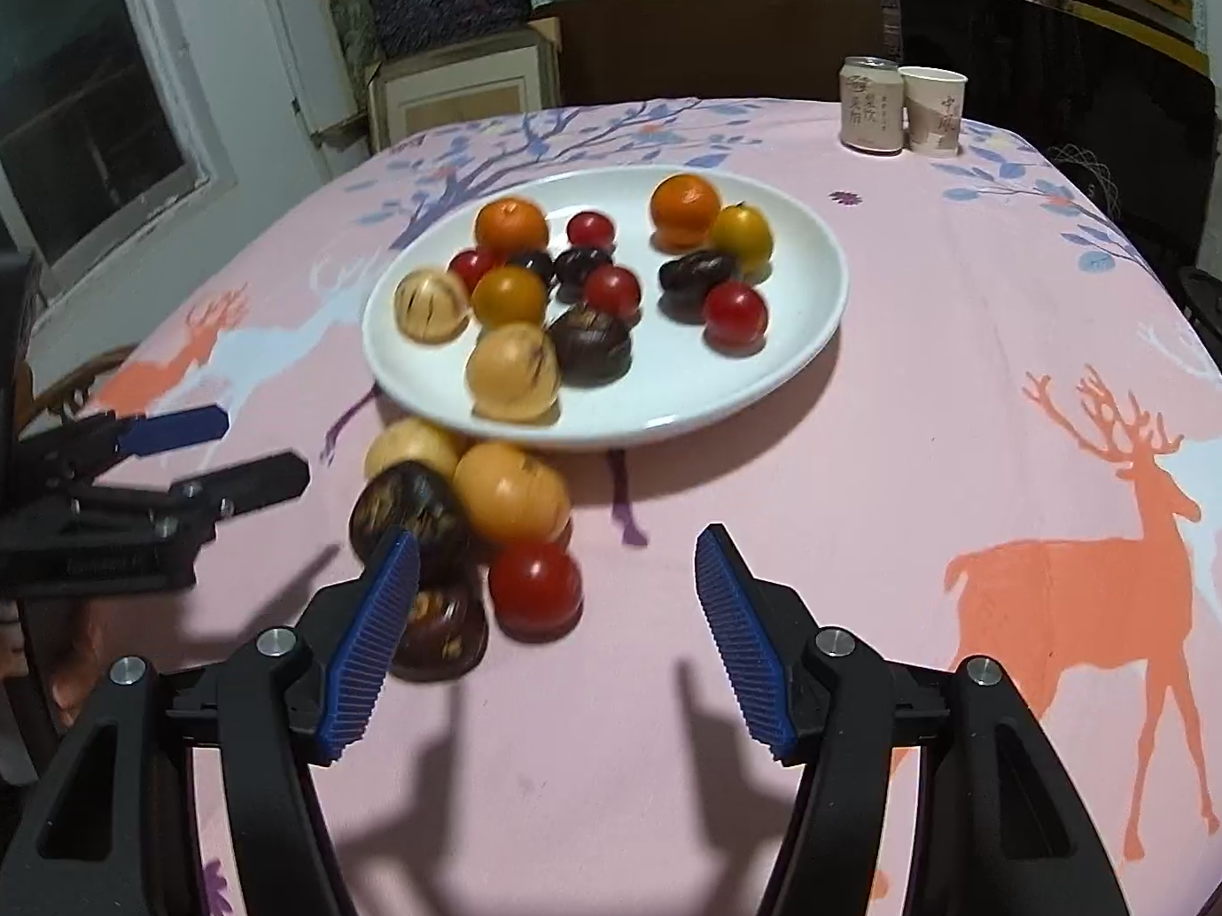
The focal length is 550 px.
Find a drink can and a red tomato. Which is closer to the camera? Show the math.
Drink can: pixel (874, 104), depth ≈ 39.2 cm
Red tomato: pixel (535, 585), depth ≈ 16.3 cm
Compare the depths: 16.3 < 39.2
Closer: red tomato
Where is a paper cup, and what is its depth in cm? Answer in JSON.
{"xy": [932, 111], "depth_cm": 37.5}
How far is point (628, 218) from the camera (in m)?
0.361
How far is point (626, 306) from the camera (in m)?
0.268
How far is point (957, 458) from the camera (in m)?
0.183
